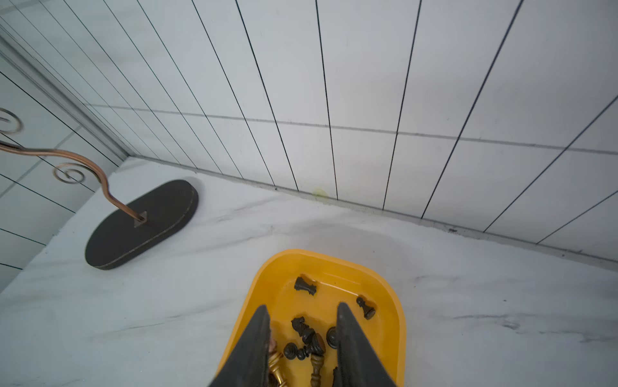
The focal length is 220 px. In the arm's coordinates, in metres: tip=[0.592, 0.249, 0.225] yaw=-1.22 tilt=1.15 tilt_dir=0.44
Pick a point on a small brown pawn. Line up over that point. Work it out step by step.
Small brown pawn: at (368, 311)
Going straight down, the gripper lands at: (333, 356)
Gap right in the image ≈ 0.046 m
Gap up in the image ≈ 0.041 m
Image right, in the arm's axes = (cos(yaw), sin(yaw)) = (cos(-1.22), sin(-1.22)) = (0.344, -0.939)
Image up, in the arm's axes = (-sin(yaw), cos(yaw)) = (0.939, 0.344)
Move = gap right × image right + gap up × image up = 0.046 × (0.344, -0.939) + 0.041 × (0.939, 0.344) = (0.054, -0.029) m
Goal = tip + move = (0.592, 0.249) + (0.054, -0.029) = (0.646, 0.220) m
Distance to move = √(0.054² + (-0.029)²) = 0.061 m
Lined up before the move (within 0.02 m)? 0.061 ≥ 0.02, so no
